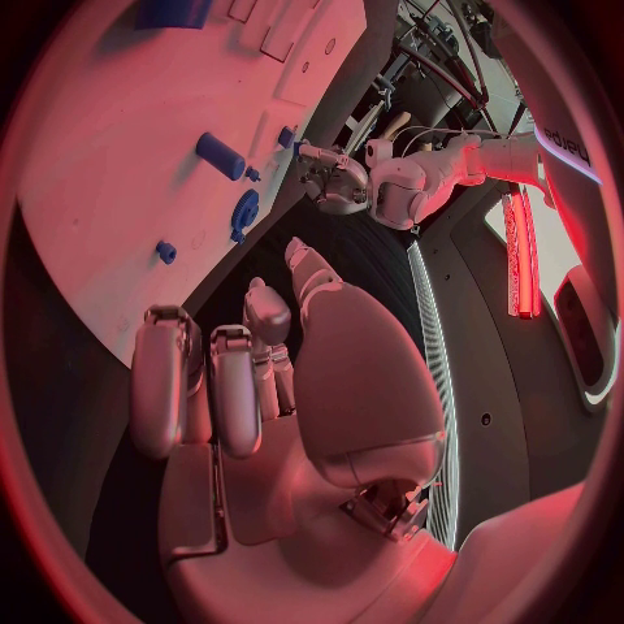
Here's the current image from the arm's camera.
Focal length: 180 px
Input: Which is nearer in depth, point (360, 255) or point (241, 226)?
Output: Point (241, 226) is nearer.
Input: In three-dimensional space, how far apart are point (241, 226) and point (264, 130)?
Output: Best guess: 0.130 metres.
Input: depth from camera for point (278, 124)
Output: Somewhere near 0.178 metres.
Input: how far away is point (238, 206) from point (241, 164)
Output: I get 0.149 metres.
